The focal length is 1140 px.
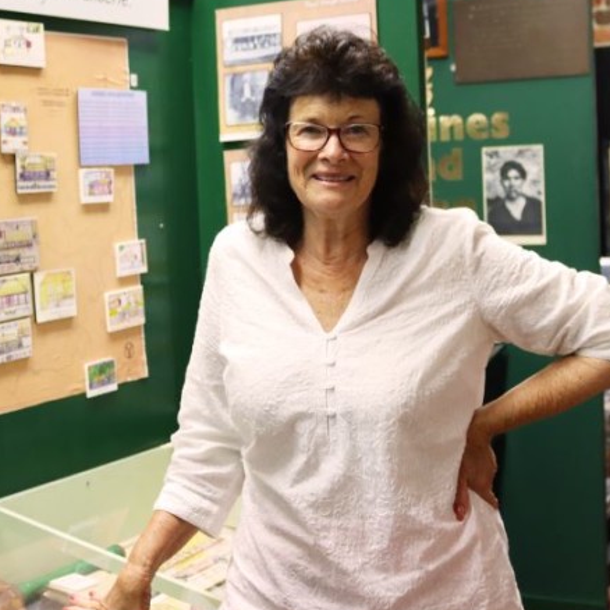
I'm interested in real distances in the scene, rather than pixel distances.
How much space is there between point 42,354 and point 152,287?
45 centimetres

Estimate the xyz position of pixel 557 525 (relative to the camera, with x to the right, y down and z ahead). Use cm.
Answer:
(94, 82, 430)

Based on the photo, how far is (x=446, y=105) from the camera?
427 centimetres

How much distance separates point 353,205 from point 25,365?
129 centimetres

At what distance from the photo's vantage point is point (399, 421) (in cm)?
164

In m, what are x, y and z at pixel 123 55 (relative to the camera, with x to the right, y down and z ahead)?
(-0.48, -0.66, 3.00)

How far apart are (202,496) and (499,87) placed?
8.89 feet

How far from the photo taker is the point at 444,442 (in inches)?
67.0

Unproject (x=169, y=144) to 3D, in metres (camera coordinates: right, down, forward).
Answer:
(-0.38, -0.45, 3.20)

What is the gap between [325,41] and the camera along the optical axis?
68.6 inches

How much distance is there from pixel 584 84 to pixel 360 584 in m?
2.81

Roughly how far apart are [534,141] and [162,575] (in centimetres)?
244

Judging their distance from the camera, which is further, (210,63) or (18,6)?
(210,63)

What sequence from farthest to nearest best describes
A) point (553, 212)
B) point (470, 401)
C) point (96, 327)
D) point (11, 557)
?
point (553, 212)
point (96, 327)
point (11, 557)
point (470, 401)

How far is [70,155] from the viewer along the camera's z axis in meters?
2.84

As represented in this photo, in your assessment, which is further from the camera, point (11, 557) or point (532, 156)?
point (532, 156)

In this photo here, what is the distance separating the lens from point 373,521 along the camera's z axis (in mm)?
1660

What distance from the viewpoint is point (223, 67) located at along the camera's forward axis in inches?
128

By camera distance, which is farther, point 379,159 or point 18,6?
point 18,6

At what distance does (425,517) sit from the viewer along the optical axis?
168 cm

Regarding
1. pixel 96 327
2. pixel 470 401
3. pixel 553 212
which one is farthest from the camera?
pixel 553 212

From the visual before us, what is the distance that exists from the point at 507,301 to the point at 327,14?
167 cm

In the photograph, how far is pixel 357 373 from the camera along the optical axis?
65.1 inches
